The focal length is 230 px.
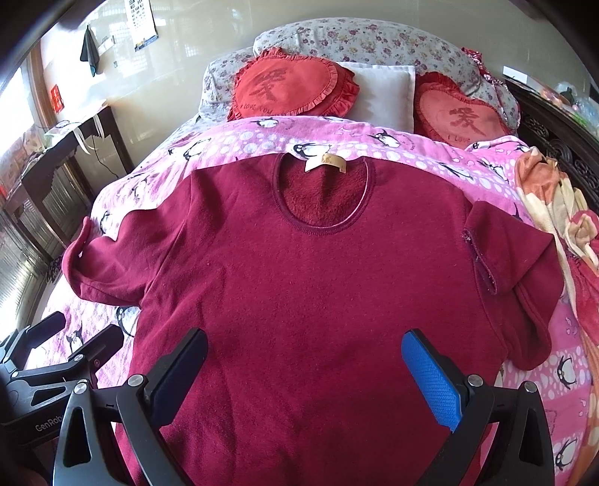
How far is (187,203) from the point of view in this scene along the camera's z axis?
0.246 metres

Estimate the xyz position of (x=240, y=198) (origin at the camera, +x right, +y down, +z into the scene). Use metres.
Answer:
(-0.066, -0.074, 0.241)

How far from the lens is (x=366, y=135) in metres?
0.305

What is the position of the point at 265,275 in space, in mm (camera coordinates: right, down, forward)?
(-32, 9, 211)

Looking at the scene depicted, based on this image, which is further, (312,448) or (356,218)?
(356,218)

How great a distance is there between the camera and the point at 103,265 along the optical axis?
0.754 ft

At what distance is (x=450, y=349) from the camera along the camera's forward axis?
0.508 ft

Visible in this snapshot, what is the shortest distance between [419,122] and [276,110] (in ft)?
1.532

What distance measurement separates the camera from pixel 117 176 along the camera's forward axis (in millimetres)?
1340

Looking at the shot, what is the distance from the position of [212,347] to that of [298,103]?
23.79 inches

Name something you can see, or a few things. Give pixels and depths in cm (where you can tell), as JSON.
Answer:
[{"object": "white pillow", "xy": [382, 94], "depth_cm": 51.4}, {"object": "carved headboard", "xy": [554, 142]}, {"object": "flowered orange blanket", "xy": [562, 209]}, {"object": "tan label", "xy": [324, 160], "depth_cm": 23.0}]

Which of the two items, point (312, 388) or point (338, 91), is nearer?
point (312, 388)

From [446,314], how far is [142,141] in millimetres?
1829

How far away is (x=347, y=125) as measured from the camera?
1.072 ft

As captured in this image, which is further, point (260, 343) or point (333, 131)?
point (333, 131)

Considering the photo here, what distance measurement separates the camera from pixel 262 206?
23.5 cm

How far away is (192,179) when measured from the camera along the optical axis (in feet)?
0.813

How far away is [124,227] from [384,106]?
692 millimetres
